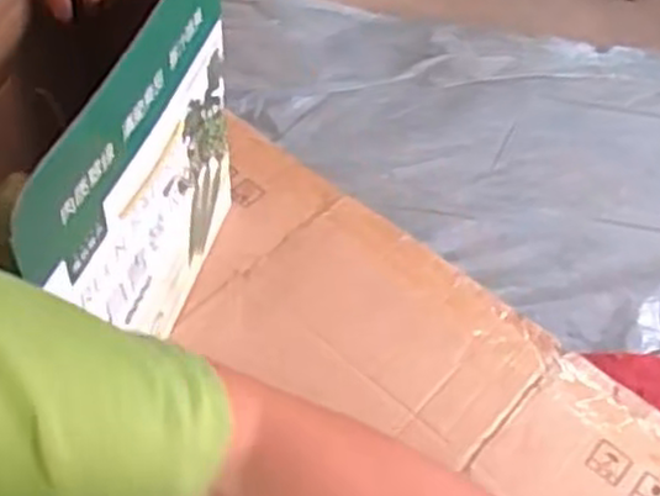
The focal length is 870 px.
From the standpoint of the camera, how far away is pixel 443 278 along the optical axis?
3.112 feet

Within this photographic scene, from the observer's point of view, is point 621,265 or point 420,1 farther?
point 420,1

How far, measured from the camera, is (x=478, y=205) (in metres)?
1.03

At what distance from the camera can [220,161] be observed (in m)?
0.93

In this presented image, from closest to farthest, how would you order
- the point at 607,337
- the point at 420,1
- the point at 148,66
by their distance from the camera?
the point at 148,66 < the point at 607,337 < the point at 420,1

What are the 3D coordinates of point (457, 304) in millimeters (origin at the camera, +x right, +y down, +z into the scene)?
(134, 58, 928)

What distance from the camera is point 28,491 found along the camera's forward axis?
0.806 feet

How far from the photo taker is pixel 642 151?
1.10 metres

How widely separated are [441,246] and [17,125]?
0.47 meters

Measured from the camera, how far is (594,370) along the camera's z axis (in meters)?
0.89

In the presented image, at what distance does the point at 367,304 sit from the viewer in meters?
0.94

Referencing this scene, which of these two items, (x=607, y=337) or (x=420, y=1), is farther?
(x=420, y=1)

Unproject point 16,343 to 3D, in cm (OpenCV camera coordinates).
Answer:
(-8.7, 2.6, 24.3)

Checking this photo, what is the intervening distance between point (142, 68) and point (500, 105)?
59.7cm

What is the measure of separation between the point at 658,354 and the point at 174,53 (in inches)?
22.60

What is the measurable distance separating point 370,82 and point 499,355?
43.0 centimetres

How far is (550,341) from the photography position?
2.969ft

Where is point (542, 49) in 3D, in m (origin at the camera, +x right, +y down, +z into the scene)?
(0.295, -0.277, 1.204)

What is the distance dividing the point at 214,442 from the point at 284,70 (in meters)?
0.89

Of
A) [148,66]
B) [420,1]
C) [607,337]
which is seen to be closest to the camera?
[148,66]

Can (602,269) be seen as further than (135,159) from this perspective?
Yes

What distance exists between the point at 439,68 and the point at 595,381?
48.4 centimetres

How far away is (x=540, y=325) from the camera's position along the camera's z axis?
92.9cm
